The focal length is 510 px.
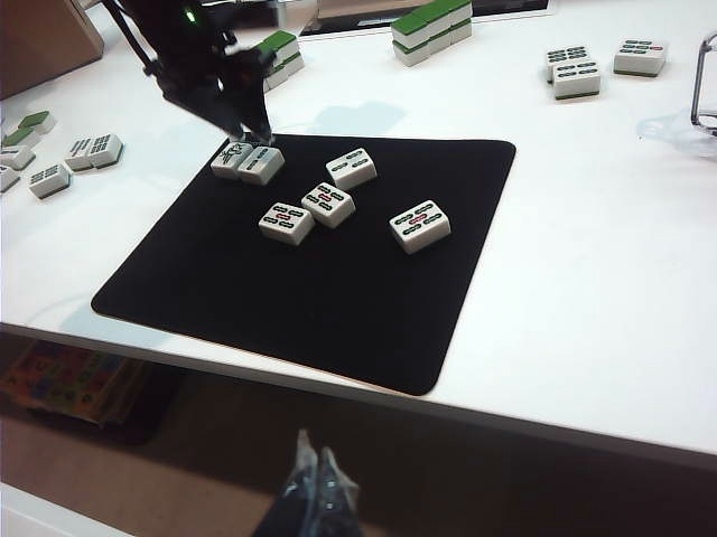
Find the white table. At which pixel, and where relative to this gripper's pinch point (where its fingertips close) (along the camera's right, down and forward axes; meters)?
(583,281), offset (0.176, -0.026, 0.295)

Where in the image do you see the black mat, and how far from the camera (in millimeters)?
(337,303), 434 millimeters

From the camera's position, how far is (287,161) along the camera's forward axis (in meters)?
0.592

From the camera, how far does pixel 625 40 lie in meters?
0.541

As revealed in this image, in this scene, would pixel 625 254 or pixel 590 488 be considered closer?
pixel 625 254

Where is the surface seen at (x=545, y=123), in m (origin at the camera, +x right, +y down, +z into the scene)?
(0.185, -0.147, 0.524)

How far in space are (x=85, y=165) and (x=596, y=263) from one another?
2.135ft

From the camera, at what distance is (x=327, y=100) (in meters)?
0.666

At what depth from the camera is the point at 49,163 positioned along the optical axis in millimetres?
747

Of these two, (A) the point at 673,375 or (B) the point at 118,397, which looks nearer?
(A) the point at 673,375

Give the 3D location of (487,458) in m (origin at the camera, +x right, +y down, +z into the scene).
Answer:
(0.269, 0.419, 1.118)

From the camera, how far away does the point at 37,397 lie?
4.028 ft

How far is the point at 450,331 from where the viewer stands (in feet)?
1.273

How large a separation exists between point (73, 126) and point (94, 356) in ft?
2.206

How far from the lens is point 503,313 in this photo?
1.278ft

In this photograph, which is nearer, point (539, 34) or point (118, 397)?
point (539, 34)

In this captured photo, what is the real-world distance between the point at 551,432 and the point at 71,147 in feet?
2.502

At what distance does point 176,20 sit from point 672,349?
0.456 metres

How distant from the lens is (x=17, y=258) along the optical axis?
60.5cm
